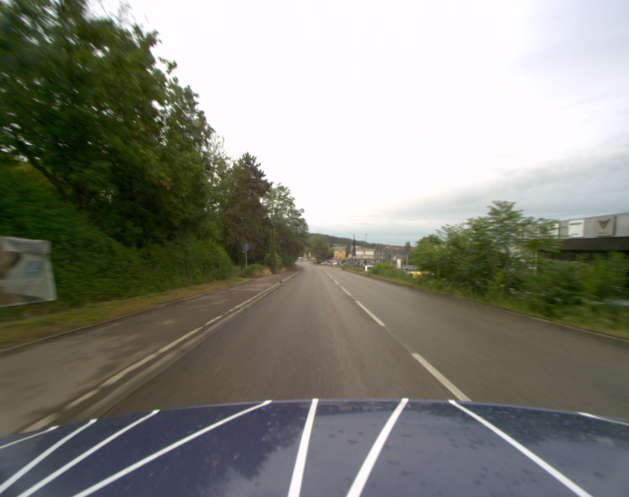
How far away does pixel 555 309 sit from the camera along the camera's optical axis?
279 inches

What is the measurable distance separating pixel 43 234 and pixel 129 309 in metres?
2.77

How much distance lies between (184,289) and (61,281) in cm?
659

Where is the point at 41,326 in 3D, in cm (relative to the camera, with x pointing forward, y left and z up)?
(573, 596, -171)

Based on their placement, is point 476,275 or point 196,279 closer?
point 476,275

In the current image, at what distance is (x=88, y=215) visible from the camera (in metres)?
8.69

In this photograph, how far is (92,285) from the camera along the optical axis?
7.62 m

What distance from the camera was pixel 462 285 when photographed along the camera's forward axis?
505 inches

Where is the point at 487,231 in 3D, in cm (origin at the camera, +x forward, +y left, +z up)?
(1017, -657, 62)

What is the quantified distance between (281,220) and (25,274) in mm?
41883

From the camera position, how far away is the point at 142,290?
9.89 m

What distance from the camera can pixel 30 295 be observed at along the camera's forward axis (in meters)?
6.05

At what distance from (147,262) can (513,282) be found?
13.6 m

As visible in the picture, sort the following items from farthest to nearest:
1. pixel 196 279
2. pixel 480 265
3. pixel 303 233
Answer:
pixel 303 233, pixel 196 279, pixel 480 265

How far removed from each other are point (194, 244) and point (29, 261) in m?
8.20

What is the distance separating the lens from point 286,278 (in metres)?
24.0

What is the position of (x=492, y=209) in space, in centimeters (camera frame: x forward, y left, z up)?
(921, -609, 132)

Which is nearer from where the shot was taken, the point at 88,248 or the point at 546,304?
the point at 546,304

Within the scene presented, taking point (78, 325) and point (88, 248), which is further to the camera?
point (88, 248)

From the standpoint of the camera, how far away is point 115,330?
19.6ft

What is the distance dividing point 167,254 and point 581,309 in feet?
47.7

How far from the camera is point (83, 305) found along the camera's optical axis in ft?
24.0

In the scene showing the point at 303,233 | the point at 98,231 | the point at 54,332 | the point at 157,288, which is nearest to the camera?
the point at 54,332
